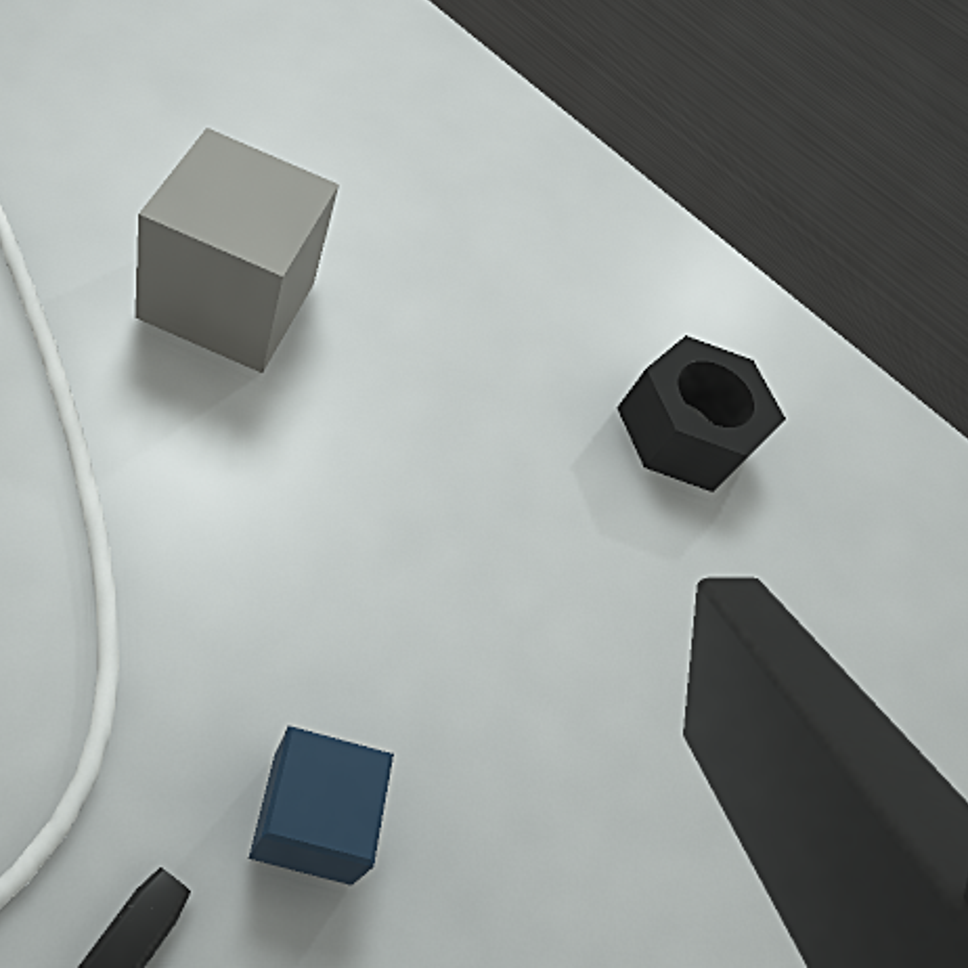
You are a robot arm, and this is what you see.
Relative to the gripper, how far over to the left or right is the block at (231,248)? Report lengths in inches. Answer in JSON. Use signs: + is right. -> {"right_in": -1.2}
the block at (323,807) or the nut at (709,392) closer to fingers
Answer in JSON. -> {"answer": "block"}
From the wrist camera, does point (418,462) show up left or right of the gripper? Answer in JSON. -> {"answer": "right"}
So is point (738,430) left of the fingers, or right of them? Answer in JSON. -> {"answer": "right"}
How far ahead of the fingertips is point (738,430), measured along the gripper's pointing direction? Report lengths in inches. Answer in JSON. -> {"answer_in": 6.4}
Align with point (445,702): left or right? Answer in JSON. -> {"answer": "right"}
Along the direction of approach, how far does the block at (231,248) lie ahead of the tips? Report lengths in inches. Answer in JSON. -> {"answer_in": 5.5}
